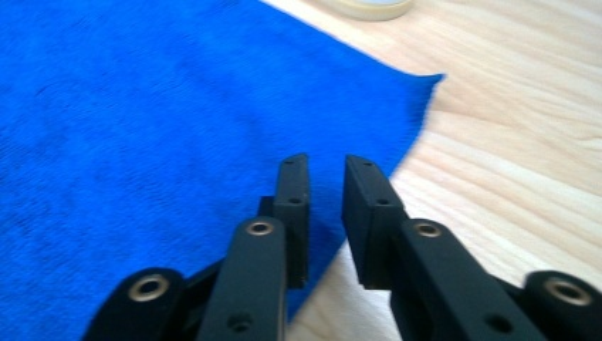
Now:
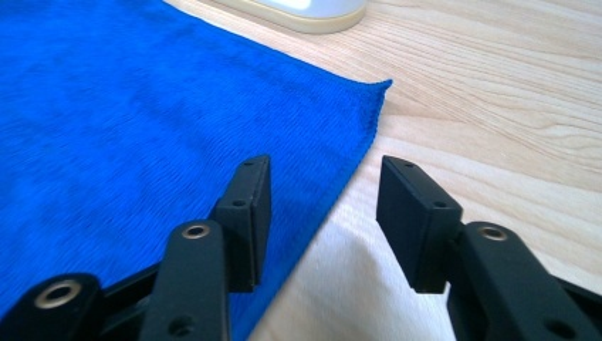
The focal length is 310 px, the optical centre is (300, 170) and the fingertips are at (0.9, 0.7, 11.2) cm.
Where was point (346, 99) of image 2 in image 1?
[394, 89]
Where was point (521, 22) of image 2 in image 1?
[567, 30]
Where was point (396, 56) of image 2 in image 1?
[442, 51]
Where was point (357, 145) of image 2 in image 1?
[403, 136]
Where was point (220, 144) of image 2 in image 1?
[270, 120]
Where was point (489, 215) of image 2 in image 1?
[528, 218]
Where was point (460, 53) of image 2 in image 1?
[507, 55]
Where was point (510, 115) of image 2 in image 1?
[553, 123]
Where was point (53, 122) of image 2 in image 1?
[100, 81]
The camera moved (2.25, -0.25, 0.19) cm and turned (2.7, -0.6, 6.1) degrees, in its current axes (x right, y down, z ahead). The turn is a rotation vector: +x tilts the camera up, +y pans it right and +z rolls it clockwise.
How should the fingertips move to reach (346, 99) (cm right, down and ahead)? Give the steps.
Match in image 1: (394, 89)
Lens distortion: small
With the camera's turn undone = (394, 89) rotated by (-2.7, 0.6, -6.1) degrees = (388, 95)
Disparity in x = 388 - 346 = 42 px
Pixels from centre = 388 - 300 = 88 px
Depth = (focal length × move right - pixels from centre × move ahead) / disparity = (310 × 2.25 - 88 × 0.19) / 42 = (697.5 - 16.72) / 42 = 680.78 / 42 = 16.2 cm
Right of the camera = (x - centre x) × depth / focal length = (346 - 300) × 16.2 / 310 = 2.4 cm
Down from the camera = (y - centre y) × depth / focal length = (99 - 170) × 16.2 / 310 = -3.7 cm
Offset = (right, down, depth) - fingertips = (2.4, -3.7, 16.2) - (0.9, 0.7, 11.2) = (1.5, -4.4, 5.0) cm
Between the fingers? no
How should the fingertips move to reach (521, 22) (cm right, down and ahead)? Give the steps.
Match in image 1: (567, 30)
Lens distortion: small
With the camera's turn undone = (567, 30) rotated by (-2.7, 0.6, -6.1) degrees = (551, 19)
Disparity in x = 551 - 521 = 30 px
Pixels from centre = 551 - 300 = 251 px
Depth = (focal length × move right - pixels from centre × move ahead) / disparity = (310 × 2.25 - 251 × 0.19) / 30 = (697.5 - 47.69) / 30 = 649.81 / 30 = 21.7 cm
Right of the camera ≈ 15.7 cm
Down from the camera ≈ -10.5 cm
Offset = (right, down, depth) - fingertips = (15.7, -10.5, 21.7) - (0.9, 0.7, 11.2) = (14.8, -11.2, 10.5) cm
Between the fingers? no
